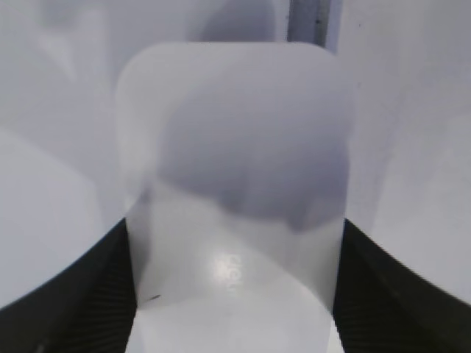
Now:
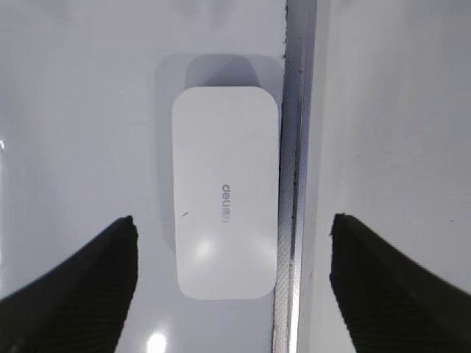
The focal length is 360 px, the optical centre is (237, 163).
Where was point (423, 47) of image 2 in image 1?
out of view
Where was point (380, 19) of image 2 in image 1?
out of view
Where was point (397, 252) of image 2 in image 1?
on the gripper
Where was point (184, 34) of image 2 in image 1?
out of view
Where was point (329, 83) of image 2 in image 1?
[356, 36]
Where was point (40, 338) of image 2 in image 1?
on the gripper
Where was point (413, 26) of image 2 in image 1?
out of view
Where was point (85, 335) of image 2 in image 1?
on the gripper
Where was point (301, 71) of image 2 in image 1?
[309, 14]
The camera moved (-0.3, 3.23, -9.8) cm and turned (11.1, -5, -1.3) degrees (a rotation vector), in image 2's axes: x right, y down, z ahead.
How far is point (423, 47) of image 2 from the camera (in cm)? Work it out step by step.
Match in image 1: out of view, so can't triangulate
Depth by eye ≈ 22.9 cm
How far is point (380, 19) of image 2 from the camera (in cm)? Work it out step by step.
Match in image 1: out of view, so can't triangulate
Depth by eye ≈ 22.6 cm
